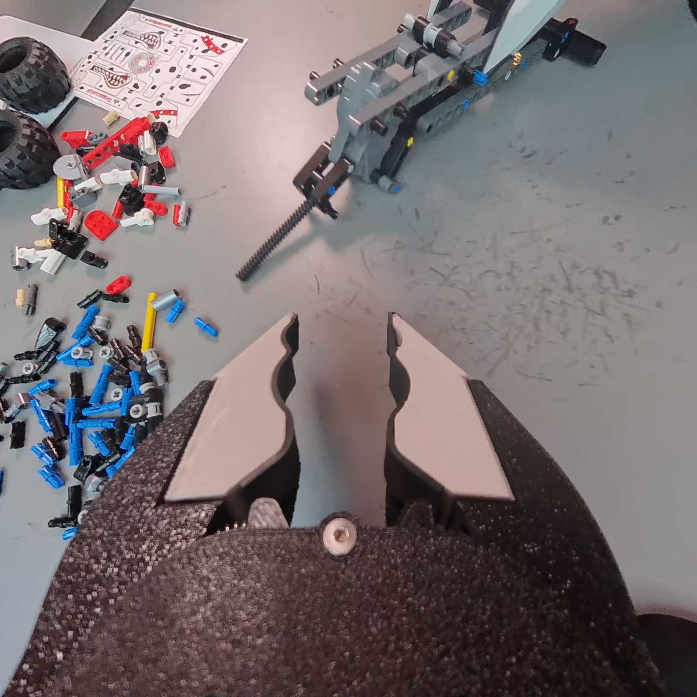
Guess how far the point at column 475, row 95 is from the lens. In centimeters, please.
18.4 centimeters.

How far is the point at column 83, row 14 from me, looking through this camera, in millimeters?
277 millimeters.

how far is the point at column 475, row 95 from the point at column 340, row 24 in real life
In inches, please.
5.5 inches.

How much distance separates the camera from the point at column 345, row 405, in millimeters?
162 millimeters.

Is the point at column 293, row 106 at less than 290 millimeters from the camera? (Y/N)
Y.

